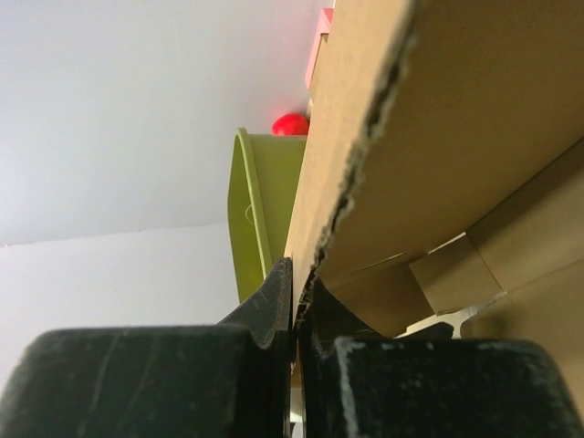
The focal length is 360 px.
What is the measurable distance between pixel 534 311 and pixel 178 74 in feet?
1.911

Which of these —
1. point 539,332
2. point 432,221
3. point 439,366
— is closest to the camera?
point 439,366

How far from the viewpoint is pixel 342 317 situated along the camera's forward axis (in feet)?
0.292

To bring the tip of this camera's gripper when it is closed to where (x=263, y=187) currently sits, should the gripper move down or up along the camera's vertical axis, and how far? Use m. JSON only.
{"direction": "up", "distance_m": 0.063}

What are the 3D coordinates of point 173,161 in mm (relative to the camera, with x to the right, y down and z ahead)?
(-265, -132, 756)

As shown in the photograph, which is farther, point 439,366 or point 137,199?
point 137,199

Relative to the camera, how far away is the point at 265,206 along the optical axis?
0.425 metres

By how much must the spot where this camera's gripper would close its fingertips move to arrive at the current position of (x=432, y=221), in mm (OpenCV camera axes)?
(92, -20, 93)

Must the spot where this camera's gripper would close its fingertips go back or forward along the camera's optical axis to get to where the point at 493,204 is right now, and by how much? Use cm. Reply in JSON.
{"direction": "forward", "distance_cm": 12.3}

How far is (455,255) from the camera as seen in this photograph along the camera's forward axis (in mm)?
314

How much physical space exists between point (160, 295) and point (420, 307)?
0.728 metres

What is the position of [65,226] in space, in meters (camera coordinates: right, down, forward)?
(-0.562, 0.005, 0.853)

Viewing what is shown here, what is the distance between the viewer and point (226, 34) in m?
0.546

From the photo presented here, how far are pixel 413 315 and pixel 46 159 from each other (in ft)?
2.310

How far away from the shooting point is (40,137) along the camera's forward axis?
62.2 centimetres

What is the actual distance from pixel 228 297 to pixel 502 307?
0.716 metres

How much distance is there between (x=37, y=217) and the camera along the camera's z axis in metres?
0.802

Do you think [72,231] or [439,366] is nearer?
[439,366]

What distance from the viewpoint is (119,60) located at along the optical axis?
54.0 centimetres

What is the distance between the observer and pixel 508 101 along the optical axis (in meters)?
0.145

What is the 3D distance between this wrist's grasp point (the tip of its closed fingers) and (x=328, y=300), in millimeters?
52

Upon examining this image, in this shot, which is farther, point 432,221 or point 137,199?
point 137,199

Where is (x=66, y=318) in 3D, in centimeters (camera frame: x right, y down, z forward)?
(-53.2, 21.3, 81.0)

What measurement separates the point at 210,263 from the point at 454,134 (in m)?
0.863

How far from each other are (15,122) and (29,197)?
21.4 cm

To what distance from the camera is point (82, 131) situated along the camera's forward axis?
0.634 metres

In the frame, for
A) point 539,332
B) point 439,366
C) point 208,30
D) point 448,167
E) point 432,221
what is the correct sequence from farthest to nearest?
point 208,30 → point 539,332 → point 432,221 → point 448,167 → point 439,366
